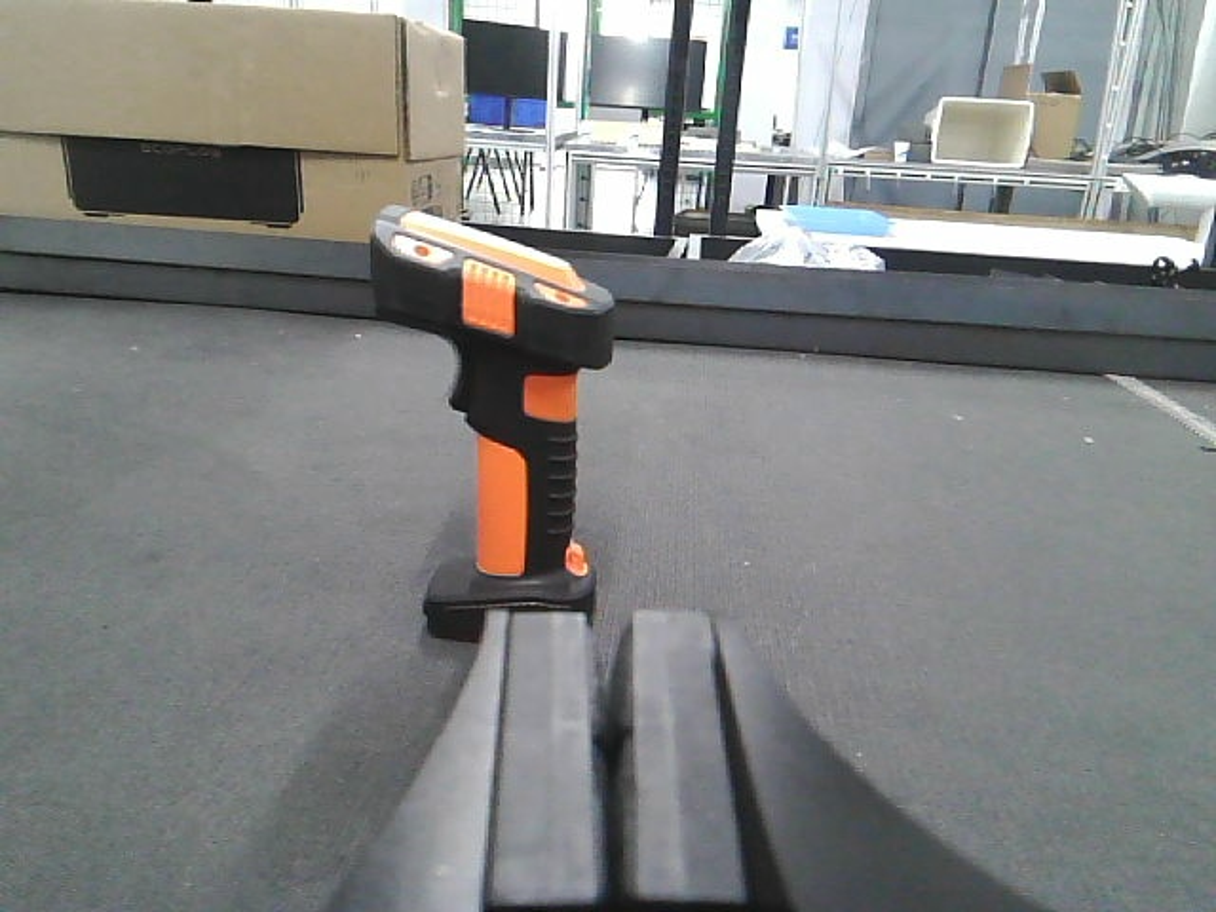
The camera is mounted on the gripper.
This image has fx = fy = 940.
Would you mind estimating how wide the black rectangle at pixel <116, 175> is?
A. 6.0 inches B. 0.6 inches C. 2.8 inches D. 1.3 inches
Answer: C.
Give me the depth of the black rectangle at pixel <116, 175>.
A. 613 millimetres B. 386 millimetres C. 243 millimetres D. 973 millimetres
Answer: D.
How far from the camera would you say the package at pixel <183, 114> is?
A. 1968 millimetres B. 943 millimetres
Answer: B.
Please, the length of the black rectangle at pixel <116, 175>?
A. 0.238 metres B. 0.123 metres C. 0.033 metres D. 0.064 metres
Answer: A.
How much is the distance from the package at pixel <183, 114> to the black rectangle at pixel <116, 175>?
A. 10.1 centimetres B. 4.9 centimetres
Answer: A.
